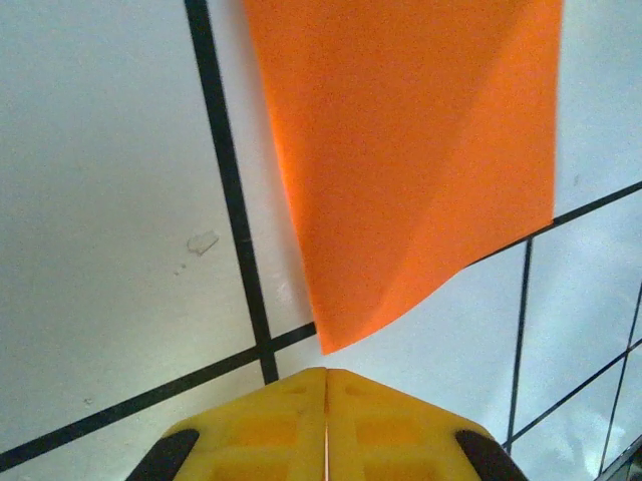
Input: How far away from the viewer does the point at x=530, y=283 sit (cm)?
Output: 14.6 cm
Input: Which one is more in the foreground, the point at x=576, y=439 or the point at x=340, y=79?
Output: the point at x=340, y=79
Input: Estimate depth: the point at x=96, y=96. In cm, please.
Output: 6.4 cm
Input: camera to the point at x=504, y=260 distance pls
In cm, please.
Output: 13.4 cm
Input: camera to the point at x=297, y=357 distance pls
In cm, please.
Output: 10.1 cm
Input: Is distance camera to the point at x=200, y=291 smaller than 5 cm? (yes/no)
Output: no
